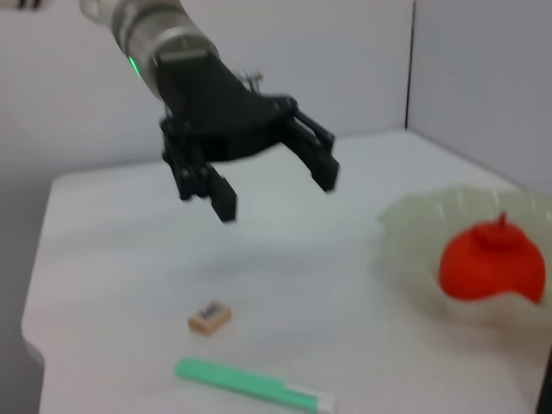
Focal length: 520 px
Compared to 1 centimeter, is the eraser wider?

Yes.

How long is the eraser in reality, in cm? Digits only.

3.4

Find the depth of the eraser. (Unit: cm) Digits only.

43.7

